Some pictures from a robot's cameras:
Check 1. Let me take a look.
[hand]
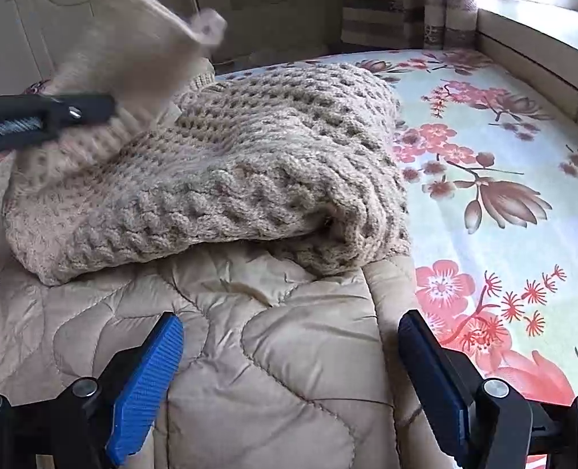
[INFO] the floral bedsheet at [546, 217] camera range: 17.4 cm
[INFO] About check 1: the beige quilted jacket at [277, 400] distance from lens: 10.7 cm
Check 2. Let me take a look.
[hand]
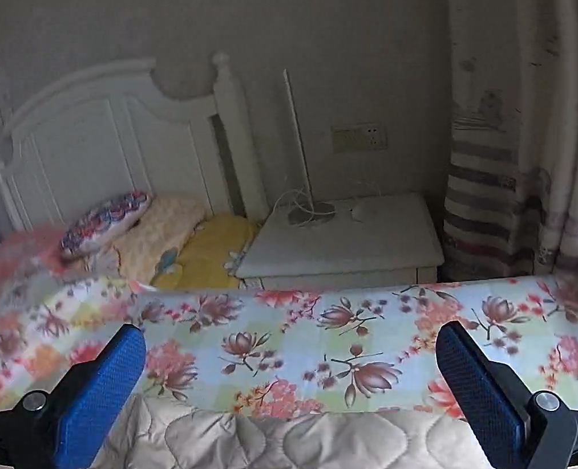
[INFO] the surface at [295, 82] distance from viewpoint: 104.2 cm
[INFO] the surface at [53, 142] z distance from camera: 130.0 cm
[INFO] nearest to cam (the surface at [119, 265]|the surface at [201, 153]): the surface at [119, 265]
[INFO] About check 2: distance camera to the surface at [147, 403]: 33.2 cm
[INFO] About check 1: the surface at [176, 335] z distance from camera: 11.5 cm
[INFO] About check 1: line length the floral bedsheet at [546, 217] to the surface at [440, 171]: 7.9 cm
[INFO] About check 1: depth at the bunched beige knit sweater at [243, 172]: 12.6 cm
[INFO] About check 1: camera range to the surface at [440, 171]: 22.0 cm
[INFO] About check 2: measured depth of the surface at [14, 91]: 126.7 cm
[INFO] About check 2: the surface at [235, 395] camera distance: 37.7 cm
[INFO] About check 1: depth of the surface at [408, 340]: 10.3 cm
